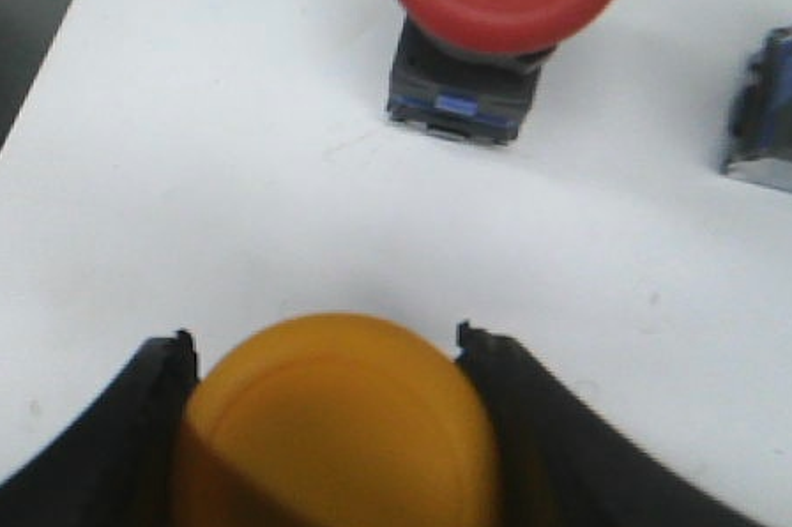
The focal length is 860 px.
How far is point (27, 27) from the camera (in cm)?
103.2
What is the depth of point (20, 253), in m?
0.209
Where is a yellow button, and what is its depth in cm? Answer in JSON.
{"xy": [335, 464], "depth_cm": 10.1}
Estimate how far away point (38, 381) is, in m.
0.205
